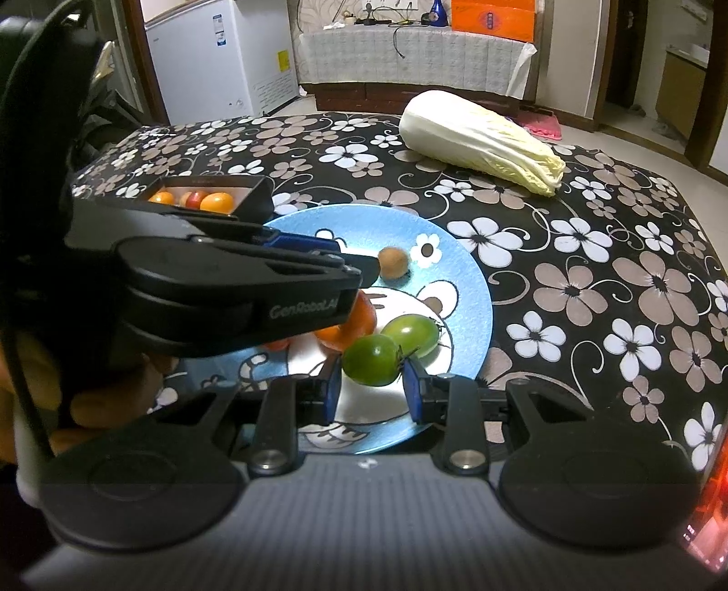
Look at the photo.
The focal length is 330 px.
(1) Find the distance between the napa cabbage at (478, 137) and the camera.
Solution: 13.1 in
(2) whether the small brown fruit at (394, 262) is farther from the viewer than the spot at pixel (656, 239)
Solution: no
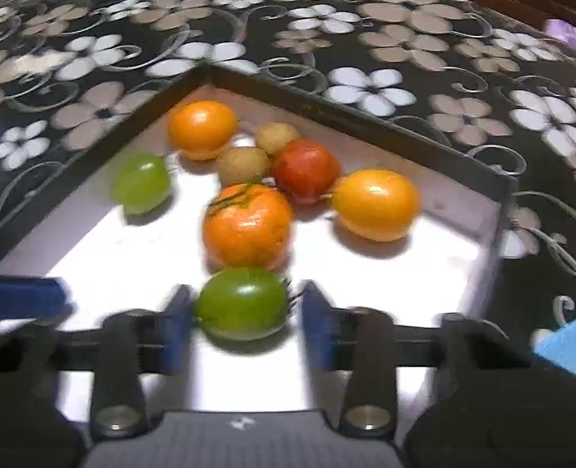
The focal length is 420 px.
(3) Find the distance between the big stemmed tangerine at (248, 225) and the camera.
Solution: 6.4 in
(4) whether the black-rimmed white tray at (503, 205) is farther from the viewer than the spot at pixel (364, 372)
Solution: yes
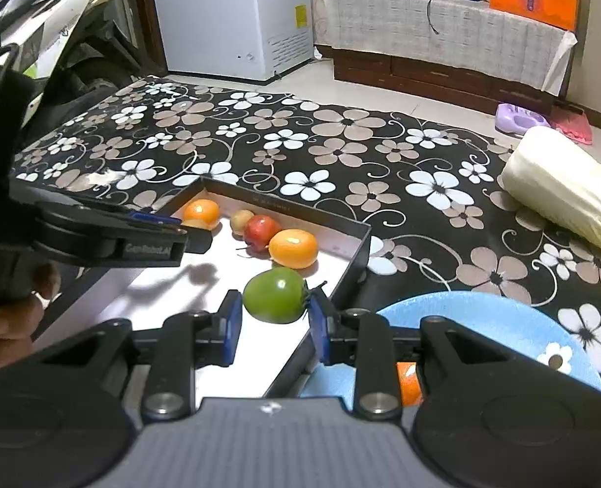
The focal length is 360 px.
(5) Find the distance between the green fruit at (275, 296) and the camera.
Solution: 5.2 in
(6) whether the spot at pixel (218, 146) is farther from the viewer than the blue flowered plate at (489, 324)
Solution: yes
